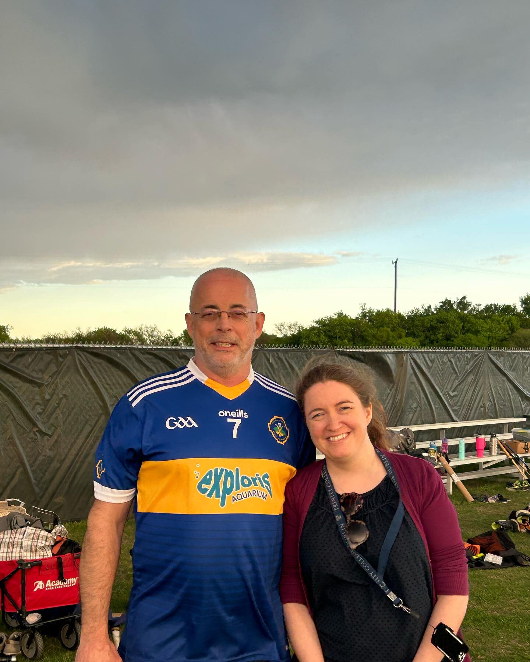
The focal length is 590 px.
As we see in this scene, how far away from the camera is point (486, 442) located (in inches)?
442

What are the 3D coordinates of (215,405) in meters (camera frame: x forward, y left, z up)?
(2.21, 0.19, -0.28)

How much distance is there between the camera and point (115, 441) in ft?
6.91

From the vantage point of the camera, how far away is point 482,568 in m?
6.07

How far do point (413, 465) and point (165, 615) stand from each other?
39.6 inches

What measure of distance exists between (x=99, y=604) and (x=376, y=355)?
8663mm

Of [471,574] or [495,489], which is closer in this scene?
[471,574]

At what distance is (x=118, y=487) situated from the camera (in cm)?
212

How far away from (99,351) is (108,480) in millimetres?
6086

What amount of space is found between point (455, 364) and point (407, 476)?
9.65m

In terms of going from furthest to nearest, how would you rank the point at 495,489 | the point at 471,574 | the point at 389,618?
the point at 495,489
the point at 471,574
the point at 389,618

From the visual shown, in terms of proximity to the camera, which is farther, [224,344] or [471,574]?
[471,574]

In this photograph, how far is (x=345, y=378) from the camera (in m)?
2.26

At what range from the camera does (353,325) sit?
46.6m

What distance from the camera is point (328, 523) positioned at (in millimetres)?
2074

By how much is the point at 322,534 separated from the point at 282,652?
1.54 ft

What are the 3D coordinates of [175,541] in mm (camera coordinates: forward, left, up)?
(2039, 308, -723)

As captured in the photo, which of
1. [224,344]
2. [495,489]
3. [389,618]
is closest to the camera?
[389,618]

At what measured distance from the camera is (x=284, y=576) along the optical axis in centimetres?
216

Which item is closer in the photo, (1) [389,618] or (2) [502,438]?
(1) [389,618]

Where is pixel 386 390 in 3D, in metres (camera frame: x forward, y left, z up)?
(10.31, -2.11, -1.04)

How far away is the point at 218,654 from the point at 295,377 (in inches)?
284

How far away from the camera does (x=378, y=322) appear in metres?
50.2
